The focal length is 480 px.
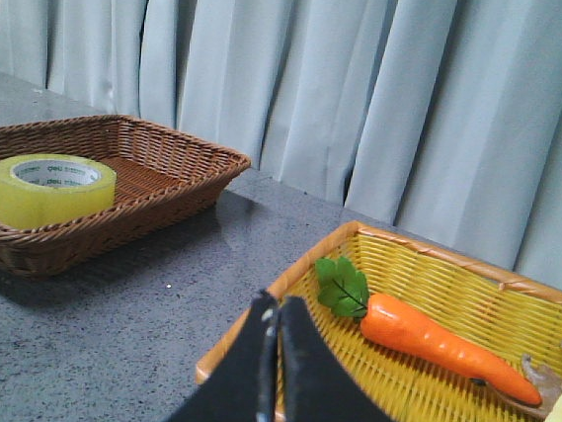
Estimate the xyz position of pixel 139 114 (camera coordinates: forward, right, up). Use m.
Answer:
(0.889, -0.260, 0.178)

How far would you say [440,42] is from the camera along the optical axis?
0.605 meters

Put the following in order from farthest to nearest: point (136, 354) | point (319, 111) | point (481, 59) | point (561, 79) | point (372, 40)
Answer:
point (319, 111), point (372, 40), point (481, 59), point (561, 79), point (136, 354)

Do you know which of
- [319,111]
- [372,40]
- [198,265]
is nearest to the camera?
[198,265]

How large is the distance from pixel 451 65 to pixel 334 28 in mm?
160

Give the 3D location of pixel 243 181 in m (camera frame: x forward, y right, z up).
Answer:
(0.729, -0.057, 0.045)

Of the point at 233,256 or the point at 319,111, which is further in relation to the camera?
the point at 319,111

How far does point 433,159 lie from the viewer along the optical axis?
65.9cm

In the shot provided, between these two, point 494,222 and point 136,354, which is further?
point 494,222

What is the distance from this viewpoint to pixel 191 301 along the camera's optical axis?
1.407 ft

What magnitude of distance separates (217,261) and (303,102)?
0.977ft

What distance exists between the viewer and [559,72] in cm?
55.2

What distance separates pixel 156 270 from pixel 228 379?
1.314ft

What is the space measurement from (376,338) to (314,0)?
1.532 ft

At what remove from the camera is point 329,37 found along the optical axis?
64.6cm

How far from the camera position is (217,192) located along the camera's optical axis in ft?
1.939

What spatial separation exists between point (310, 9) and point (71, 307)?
0.497 meters

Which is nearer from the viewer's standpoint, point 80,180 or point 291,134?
point 80,180

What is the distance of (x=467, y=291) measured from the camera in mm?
449

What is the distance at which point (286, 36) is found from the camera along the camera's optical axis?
72.5cm

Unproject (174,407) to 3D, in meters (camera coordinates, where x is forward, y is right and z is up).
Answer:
(0.321, -0.070, -0.128)

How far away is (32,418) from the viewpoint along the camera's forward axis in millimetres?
293

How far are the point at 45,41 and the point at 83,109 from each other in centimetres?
19.2
